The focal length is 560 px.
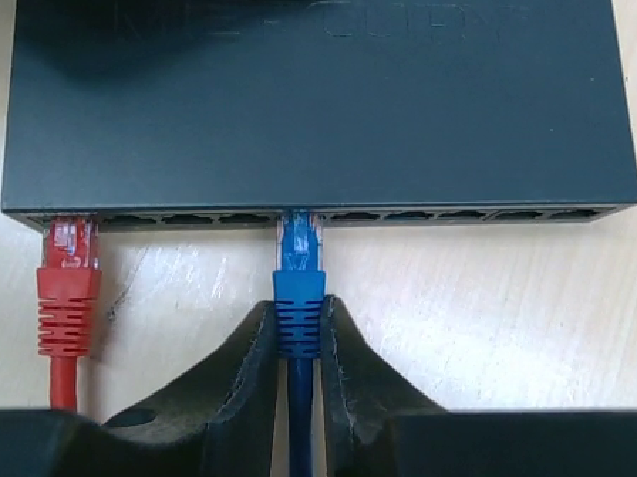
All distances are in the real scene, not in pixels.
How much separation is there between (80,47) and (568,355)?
0.153 metres

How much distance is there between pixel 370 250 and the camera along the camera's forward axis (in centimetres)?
15.9

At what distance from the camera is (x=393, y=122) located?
0.141 meters

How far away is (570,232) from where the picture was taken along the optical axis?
0.165 meters

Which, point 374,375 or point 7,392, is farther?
point 7,392

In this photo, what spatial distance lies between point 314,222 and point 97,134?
0.186ft

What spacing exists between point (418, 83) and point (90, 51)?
8.2 cm

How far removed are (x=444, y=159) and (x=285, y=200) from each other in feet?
0.135

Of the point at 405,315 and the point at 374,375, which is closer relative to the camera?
the point at 374,375

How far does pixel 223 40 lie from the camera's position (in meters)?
0.140

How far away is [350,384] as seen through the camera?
0.089 meters

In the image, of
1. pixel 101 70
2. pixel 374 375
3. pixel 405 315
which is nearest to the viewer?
pixel 374 375

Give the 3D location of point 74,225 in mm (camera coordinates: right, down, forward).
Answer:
(-59, -3, 135)

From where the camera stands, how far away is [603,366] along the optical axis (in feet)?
0.521

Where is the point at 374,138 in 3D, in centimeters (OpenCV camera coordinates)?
(1.4, -2.5, 14.0)

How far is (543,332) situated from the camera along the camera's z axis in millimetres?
159

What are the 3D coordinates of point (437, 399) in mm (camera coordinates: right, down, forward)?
(32, 44, 153)

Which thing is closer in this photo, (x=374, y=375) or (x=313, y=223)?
(x=374, y=375)

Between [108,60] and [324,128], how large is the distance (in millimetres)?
55

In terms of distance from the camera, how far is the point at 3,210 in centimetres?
12.9

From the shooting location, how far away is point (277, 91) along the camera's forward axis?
0.140 meters

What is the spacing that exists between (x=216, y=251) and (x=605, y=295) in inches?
4.43

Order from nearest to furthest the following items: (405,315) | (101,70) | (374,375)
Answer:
(374,375) < (101,70) < (405,315)
